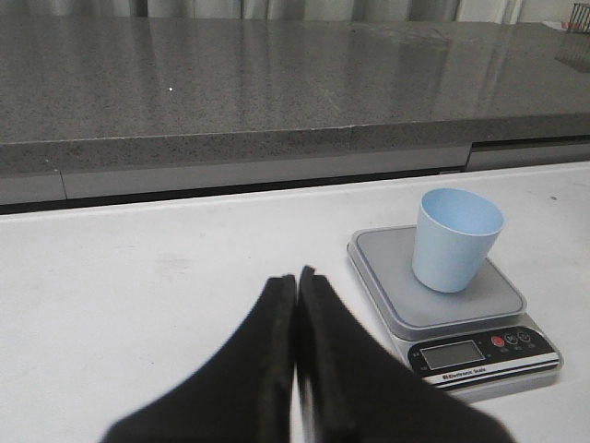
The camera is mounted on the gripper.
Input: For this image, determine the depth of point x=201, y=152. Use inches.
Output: 22.6 in
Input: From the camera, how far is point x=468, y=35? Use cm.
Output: 113.2 cm
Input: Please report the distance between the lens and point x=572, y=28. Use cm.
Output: 129.8 cm
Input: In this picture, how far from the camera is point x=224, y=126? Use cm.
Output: 58.4 cm
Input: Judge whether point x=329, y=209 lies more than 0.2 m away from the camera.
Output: Yes
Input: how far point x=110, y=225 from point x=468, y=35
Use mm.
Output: 980 mm
